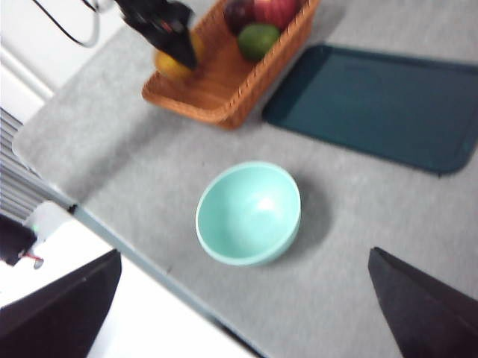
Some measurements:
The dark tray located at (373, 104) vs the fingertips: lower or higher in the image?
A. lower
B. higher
B

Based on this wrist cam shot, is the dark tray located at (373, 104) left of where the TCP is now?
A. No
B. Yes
A

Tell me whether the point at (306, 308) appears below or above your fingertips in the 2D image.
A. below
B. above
A

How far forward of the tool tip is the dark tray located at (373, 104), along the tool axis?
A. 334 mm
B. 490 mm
A

